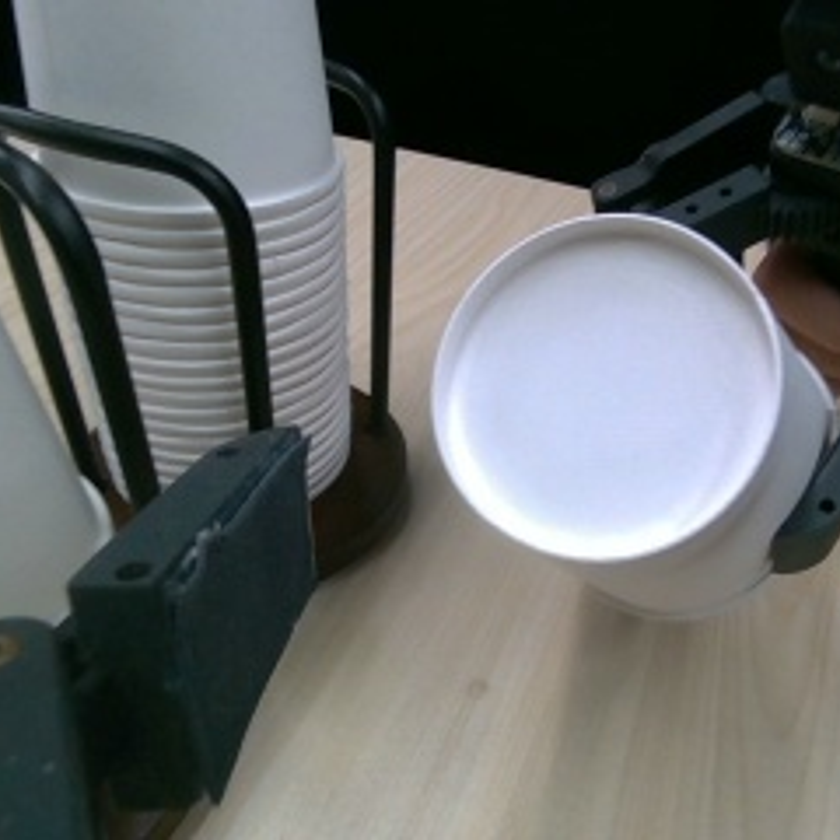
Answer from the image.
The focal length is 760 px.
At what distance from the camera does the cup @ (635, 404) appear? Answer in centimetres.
About 11.4 cm.

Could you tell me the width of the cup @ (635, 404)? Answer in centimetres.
About 5.1 cm.

